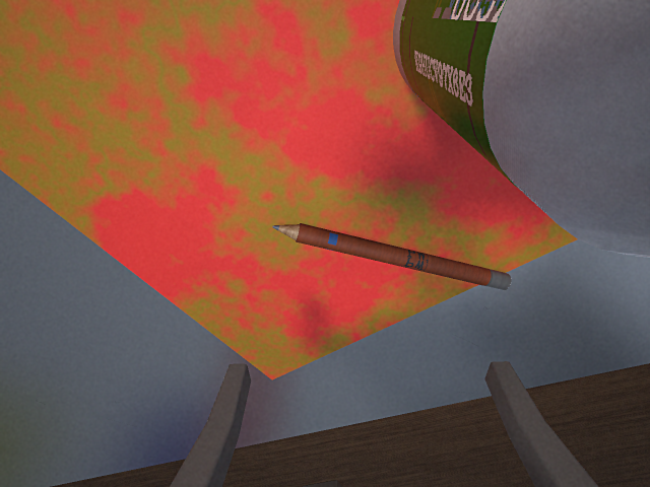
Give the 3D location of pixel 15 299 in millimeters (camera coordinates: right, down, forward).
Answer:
(-201, 37, 226)

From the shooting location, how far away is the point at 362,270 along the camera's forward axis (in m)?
0.21

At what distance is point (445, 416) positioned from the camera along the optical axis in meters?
1.56

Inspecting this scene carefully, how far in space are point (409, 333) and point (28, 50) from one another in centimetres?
25.4

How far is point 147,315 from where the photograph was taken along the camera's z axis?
0.769 ft

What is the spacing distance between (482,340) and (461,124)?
0.21 metres

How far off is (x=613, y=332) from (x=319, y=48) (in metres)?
0.27

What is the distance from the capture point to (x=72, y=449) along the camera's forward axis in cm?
33.5

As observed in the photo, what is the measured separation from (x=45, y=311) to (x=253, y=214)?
166 millimetres

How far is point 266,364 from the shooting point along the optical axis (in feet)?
0.86

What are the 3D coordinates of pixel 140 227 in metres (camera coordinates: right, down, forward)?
(-0.103, -0.009, 0.195)

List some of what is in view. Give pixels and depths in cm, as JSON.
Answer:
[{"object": "pen", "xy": [395, 256], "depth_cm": 19.4}, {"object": "bottle", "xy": [545, 101], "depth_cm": 4.7}]

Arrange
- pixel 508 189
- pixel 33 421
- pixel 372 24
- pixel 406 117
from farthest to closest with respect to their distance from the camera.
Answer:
pixel 33 421, pixel 508 189, pixel 406 117, pixel 372 24

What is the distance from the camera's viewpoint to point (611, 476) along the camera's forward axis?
189.2cm

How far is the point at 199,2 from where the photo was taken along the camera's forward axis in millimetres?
137

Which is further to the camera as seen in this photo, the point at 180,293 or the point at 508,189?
the point at 180,293

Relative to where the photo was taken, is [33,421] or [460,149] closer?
[460,149]

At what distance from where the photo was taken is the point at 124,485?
1942 mm
